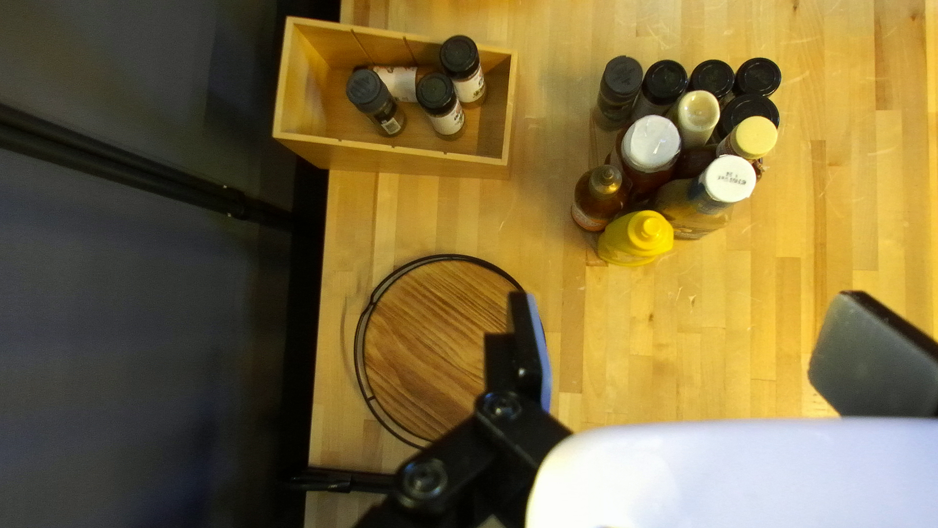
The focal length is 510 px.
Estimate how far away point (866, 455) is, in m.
0.07
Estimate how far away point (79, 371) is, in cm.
52.4
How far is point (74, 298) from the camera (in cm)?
51.8
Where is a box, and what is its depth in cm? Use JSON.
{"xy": [320, 65], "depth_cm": 67.9}
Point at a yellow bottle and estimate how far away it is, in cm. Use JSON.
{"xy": [636, 237], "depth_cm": 51.7}
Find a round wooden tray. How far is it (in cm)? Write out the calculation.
Position in the image: (437, 305)
Edges: (390, 431), (461, 255)
Size in the image = √((461 − 390)² + (431 − 255)²) = 190 px
Actual size ≈ 24.1 cm
Distance from the camera = focal length × actual size / size in the image = 510 × 24.1 / 190 = 64.7 cm
